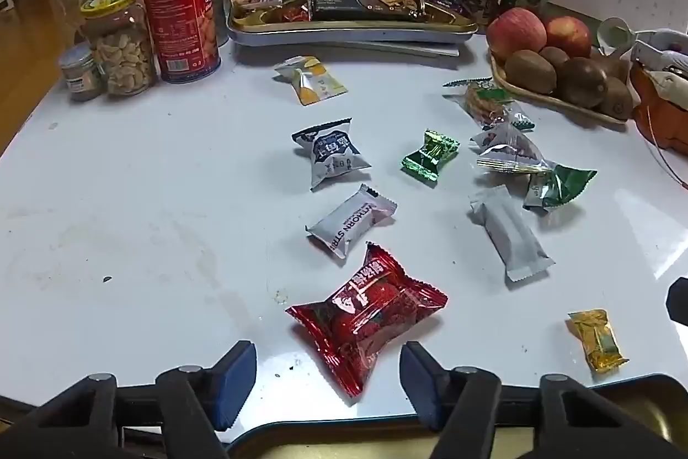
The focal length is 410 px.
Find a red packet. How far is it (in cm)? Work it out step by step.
Position in the image: (380, 304)
Edges: (320, 354), (402, 269)
Apparent size = sqrt((402 - 320)^2 + (354 - 269)^2) = 118 px
Real size ≈ 7.1 cm
Depth = focal length * real size / apparent size = 410 * 7.1 / 118 = 24.7 cm
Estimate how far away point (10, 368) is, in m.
0.232
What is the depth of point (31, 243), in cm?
29.7
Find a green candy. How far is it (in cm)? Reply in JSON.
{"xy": [438, 149], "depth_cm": 34.3}
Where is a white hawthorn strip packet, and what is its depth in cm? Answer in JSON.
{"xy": [340, 229], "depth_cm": 29.1}
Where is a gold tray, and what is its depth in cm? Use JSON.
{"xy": [656, 401], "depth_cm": 21.1}
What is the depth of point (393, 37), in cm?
43.1
